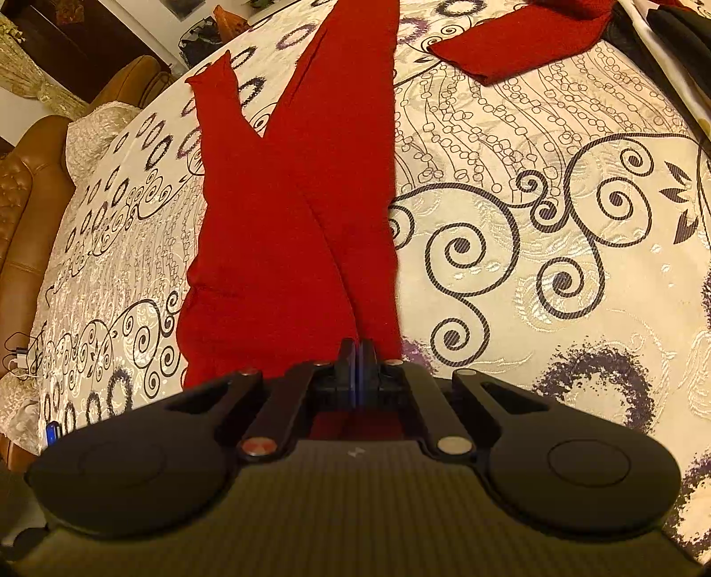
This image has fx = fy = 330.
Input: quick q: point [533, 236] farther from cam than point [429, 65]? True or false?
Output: False
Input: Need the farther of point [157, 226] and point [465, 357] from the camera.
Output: It would be point [157, 226].
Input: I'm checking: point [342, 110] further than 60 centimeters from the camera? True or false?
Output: False
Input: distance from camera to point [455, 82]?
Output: I'd estimate 22 centimeters.
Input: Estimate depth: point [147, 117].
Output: About 56 centimeters from the camera.
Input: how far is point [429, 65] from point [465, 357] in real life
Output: About 23 centimeters.
